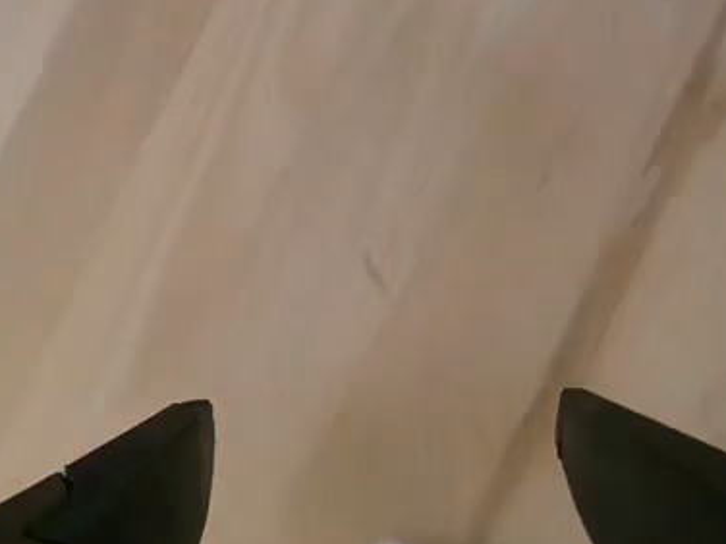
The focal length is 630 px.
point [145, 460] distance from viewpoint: 0.08 m
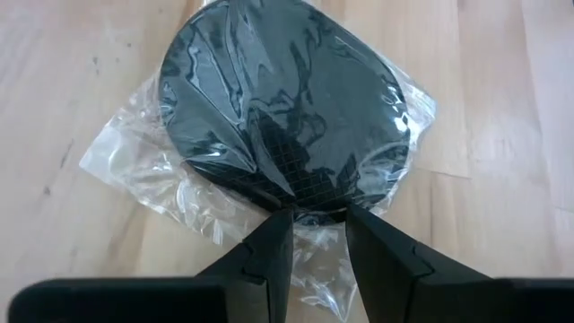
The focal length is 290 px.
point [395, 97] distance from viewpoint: 0.11 m
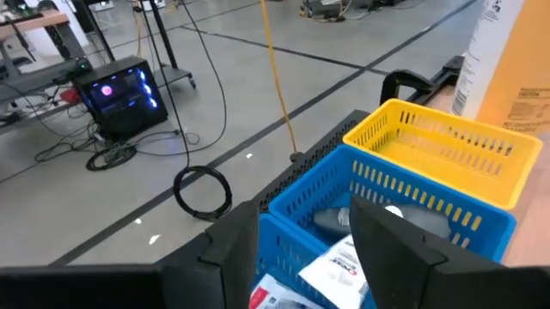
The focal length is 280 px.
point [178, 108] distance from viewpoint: 2.41 m
